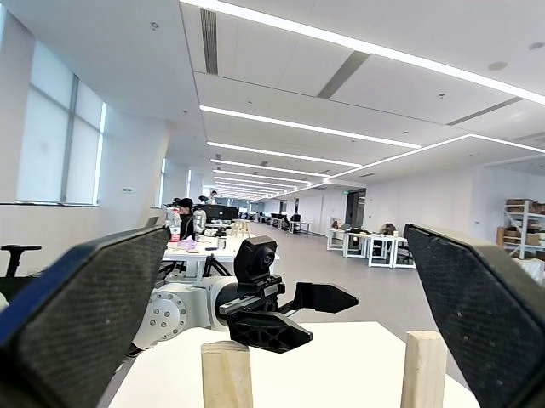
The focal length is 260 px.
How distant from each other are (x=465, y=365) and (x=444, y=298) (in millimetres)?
17

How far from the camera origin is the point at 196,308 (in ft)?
1.005

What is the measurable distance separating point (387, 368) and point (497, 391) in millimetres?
679

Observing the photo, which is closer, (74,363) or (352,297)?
(74,363)

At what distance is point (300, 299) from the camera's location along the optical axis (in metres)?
0.286

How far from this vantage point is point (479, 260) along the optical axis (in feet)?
0.198

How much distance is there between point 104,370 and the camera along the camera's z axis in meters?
0.063

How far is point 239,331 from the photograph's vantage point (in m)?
0.233

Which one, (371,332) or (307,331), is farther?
(371,332)

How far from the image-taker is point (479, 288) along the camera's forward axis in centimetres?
6.0

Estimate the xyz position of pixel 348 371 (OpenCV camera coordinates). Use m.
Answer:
(0.150, 0.354, 0.591)

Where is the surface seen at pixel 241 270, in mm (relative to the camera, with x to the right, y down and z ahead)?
(-43, 57, 271)

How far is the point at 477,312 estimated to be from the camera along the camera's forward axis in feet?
0.200

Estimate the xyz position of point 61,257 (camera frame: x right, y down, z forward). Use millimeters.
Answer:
(-52, 10, 61)

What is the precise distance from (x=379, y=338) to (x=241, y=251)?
2.246ft

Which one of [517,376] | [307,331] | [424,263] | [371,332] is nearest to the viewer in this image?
[517,376]

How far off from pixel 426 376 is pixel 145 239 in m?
0.304

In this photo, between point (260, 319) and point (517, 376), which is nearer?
point (517, 376)

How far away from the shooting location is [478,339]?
6.1 cm

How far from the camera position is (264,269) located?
279 mm

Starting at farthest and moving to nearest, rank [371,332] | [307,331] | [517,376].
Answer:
1. [371,332]
2. [307,331]
3. [517,376]
